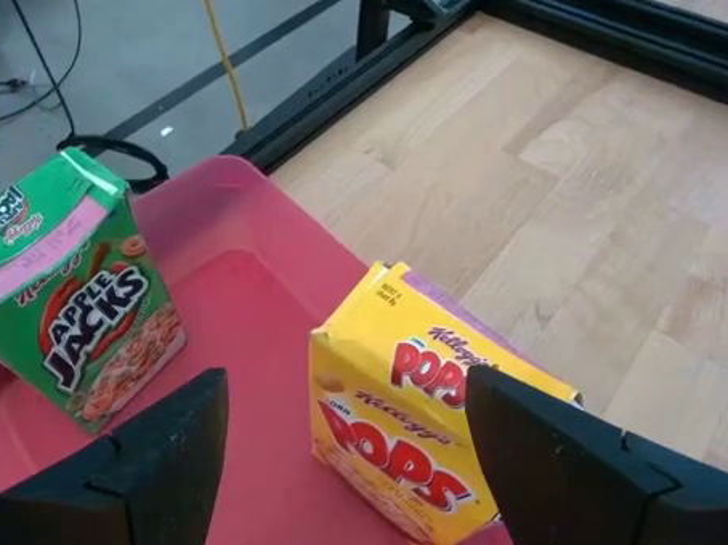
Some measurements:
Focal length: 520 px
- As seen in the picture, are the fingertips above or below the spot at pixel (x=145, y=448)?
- The fingertips appear above the spot at pixel (x=145, y=448) in the picture.
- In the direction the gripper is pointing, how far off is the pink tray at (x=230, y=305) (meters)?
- About 0.190 m.
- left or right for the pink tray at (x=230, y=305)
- I'm going with left.
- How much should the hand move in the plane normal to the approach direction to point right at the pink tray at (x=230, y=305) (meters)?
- The gripper should go 0.050 m left and 0.056 m down.
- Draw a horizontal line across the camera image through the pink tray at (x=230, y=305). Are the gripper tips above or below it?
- In the camera image, the gripper tips are below the pink tray at (x=230, y=305).
